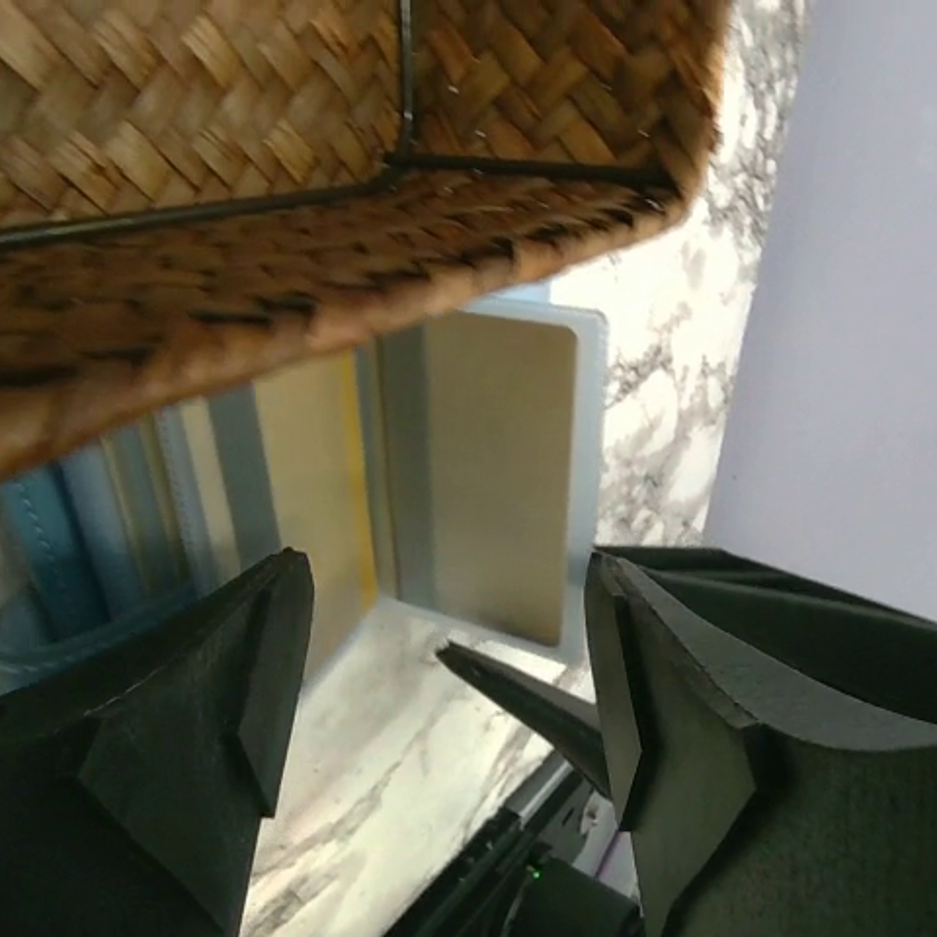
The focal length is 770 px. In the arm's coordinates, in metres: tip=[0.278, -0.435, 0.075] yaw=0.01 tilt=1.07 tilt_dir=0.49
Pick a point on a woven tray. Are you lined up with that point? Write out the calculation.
Woven tray: pixel (541, 135)
Where the gripper would land if lowered vertically: (291, 521)
Error right in the image ≈ 0.054 m
Error up in the image ≈ 0.077 m
Image right, in the arm's axes = (cos(yaw), sin(yaw)) = (cos(0.01), sin(0.01)) = (1.000, 0.010)
Image up, in the arm's axes = (-sin(yaw), cos(yaw)) = (-0.010, 1.000)
Move = error right × image right + error up × image up = 0.054 × (1.000, 0.010) + 0.077 × (-0.010, 1.000) = (0.053, 0.078) m
Goal = tip + move = (0.278, -0.435) + (0.053, 0.078) = (0.331, -0.357) m
Length of the move = √(0.053² + 0.078²) = 0.094 m
Lined up (within 0.02 m)? 0.094 ≥ 0.02, so no
